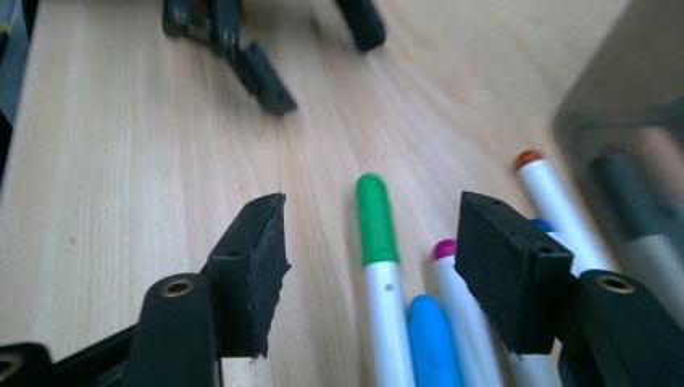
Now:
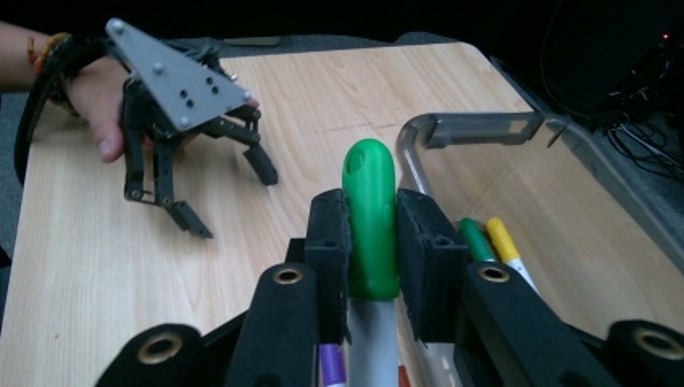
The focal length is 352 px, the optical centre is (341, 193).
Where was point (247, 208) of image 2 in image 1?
[340, 81]
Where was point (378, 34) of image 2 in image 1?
out of view
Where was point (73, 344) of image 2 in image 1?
[96, 253]
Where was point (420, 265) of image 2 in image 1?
on the gripper
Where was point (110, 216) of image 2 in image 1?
[147, 86]
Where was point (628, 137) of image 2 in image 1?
out of view
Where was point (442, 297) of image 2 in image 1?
on the gripper
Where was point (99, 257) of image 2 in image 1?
[132, 136]
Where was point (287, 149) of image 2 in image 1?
[388, 11]
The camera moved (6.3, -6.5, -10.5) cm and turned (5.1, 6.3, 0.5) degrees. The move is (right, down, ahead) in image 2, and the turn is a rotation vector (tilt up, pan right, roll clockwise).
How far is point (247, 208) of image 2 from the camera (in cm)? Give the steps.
Match in image 1: (340, 81)
Lens distortion: small
With the camera's turn undone = (340, 81) rotated by (-5.1, -6.3, -0.5) degrees = (301, 114)
Disparity in y = 114 − 208 = -94 px
Pixels from centre = 114 − 193 = -79 px
Depth = (focal length × move down − pixels from centre × move ahead) / disparity = (352 × (-6.5) − (-79) × (-10.5)) / (-94) = (-2288 − 829.5) / (-94) = -3117.5 / (-94) = 33.2 cm
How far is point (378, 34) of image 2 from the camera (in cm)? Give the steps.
Match in image 1: out of view, so can't triangulate
Depth by eye ≈ 140.1 cm
